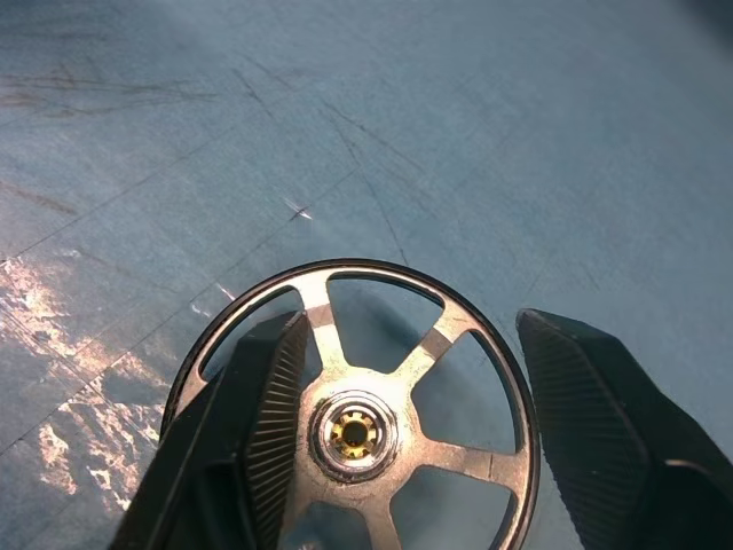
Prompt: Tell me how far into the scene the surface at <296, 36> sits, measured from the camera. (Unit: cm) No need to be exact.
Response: 19 cm

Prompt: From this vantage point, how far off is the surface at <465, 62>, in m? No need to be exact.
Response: 0.22 m

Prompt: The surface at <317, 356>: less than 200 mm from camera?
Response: yep

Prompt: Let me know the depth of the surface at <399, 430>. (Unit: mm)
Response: 92 mm

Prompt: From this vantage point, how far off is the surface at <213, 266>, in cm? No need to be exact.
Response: 14 cm

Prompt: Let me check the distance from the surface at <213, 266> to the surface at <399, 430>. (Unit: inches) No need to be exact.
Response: 3 in

